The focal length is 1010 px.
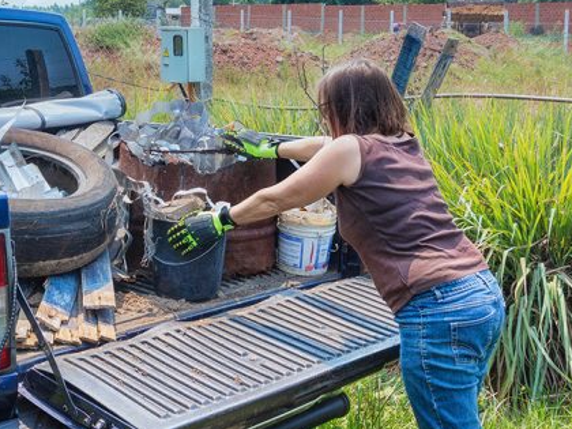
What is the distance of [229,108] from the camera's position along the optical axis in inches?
301

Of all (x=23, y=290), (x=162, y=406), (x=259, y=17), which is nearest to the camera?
(x=162, y=406)

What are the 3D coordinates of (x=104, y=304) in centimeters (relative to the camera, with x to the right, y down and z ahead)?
(-58, 29, 320)

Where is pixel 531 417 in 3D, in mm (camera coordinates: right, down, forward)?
(1022, 848, 4288)

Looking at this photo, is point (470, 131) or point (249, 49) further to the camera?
point (249, 49)

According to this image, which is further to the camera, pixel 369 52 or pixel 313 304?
pixel 369 52

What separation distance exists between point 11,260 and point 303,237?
1.55 metres

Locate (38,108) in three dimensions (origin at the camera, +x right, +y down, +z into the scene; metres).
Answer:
(-1.11, -0.48, 4.49)

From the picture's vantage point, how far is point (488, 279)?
10.5ft

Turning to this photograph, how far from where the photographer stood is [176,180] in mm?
3921

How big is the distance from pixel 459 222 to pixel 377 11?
40.2 m

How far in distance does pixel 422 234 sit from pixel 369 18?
4224 centimetres

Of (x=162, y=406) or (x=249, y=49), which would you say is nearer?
(x=162, y=406)

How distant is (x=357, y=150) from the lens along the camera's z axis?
10.2ft

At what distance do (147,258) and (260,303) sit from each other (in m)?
0.45

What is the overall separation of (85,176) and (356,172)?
105 cm

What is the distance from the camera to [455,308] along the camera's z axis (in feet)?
10.1

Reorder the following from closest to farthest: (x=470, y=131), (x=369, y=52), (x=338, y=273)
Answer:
(x=338, y=273)
(x=470, y=131)
(x=369, y=52)

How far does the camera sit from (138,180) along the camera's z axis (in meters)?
3.96

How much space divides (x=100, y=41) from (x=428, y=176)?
85.3 ft

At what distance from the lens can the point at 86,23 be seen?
1313 inches

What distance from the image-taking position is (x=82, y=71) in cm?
501

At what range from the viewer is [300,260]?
4.01 m
